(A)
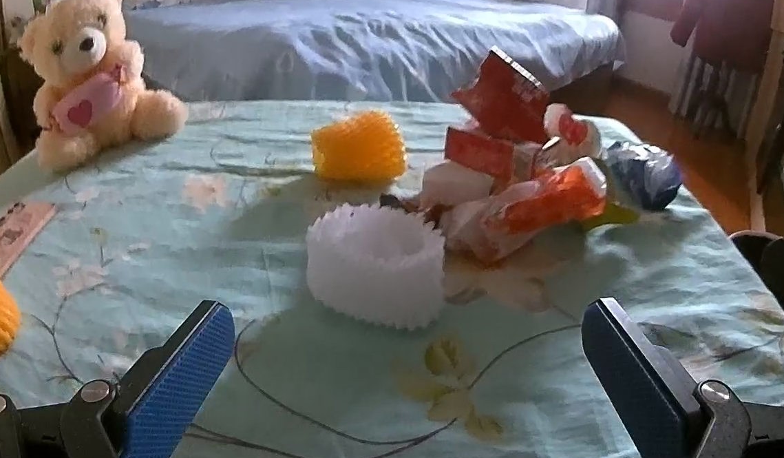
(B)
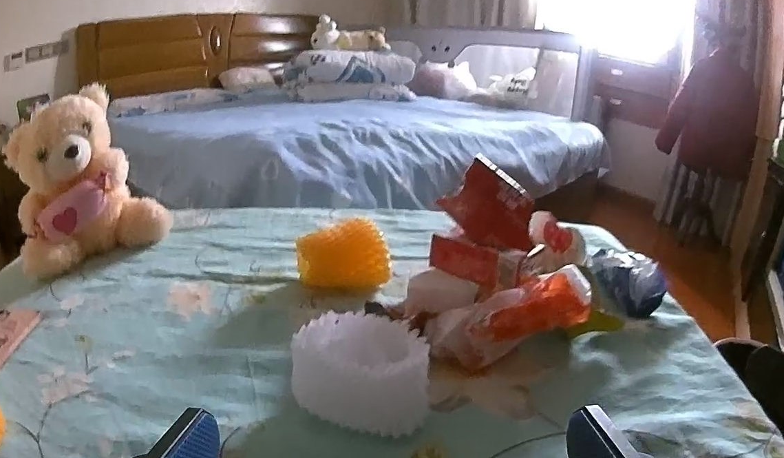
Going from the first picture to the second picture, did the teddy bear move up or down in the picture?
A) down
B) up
A) down
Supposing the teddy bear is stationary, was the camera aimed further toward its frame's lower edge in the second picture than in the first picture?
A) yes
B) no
B) no
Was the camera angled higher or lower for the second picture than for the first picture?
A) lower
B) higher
B) higher
